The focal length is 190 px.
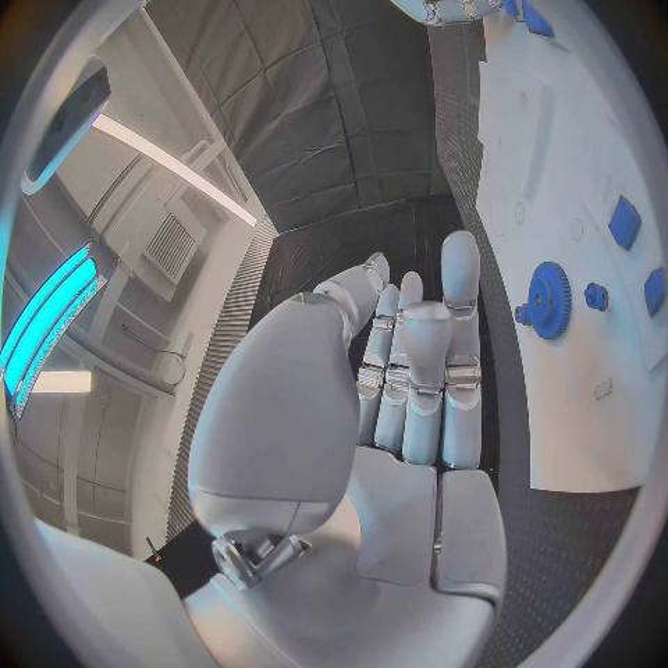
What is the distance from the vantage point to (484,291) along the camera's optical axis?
0.280m

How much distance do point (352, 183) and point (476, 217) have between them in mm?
960

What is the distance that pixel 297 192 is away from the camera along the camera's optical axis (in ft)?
3.704

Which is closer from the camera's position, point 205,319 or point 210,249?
point 205,319

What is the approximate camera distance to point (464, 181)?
30.4cm

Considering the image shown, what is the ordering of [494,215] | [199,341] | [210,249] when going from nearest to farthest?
[494,215]
[199,341]
[210,249]

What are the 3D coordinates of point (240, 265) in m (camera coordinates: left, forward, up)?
(0.815, 1.422, 0.478)

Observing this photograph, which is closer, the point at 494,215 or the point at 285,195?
the point at 494,215

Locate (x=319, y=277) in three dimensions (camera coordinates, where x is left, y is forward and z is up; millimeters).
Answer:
(96, 1009, 256)

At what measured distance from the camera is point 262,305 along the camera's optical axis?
3.642ft

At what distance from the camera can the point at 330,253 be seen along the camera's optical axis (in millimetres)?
1058

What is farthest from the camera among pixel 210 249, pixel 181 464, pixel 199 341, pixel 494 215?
pixel 210 249

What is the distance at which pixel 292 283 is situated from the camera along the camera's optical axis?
108.1 cm

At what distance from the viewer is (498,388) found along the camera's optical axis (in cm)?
23.4

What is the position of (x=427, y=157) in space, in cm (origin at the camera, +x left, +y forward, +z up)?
(-51.0, 80.1, 79.9)

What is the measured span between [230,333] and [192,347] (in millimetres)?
480

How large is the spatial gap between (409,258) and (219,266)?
5.393 ft

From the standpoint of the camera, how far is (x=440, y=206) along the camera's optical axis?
34.90 inches

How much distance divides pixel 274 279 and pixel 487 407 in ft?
4.077

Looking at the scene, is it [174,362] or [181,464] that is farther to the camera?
[174,362]

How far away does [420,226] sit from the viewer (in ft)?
2.906

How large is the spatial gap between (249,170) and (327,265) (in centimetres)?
80.9

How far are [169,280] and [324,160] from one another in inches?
63.17
